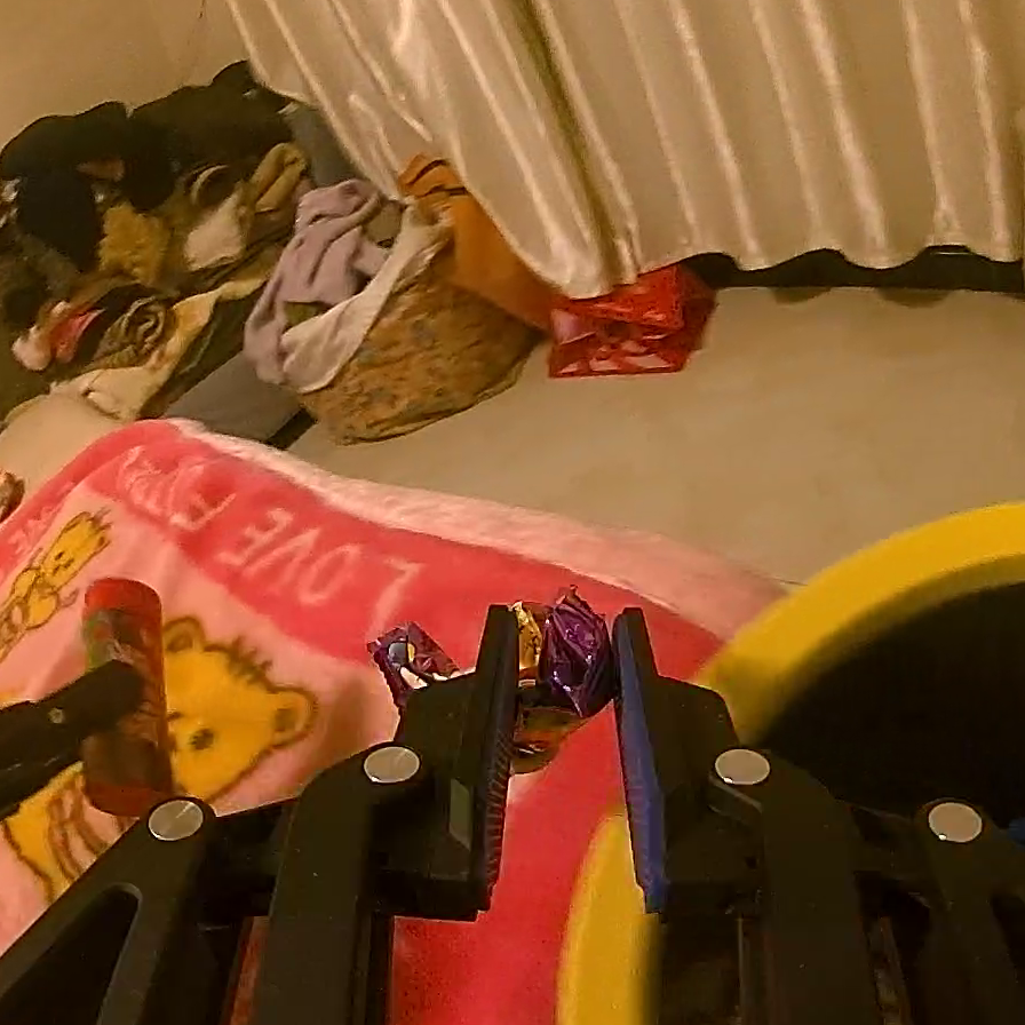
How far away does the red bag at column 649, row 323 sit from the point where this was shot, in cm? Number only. 140.0
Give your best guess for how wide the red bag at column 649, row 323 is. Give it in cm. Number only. 18.8
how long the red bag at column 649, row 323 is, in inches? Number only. 13.2
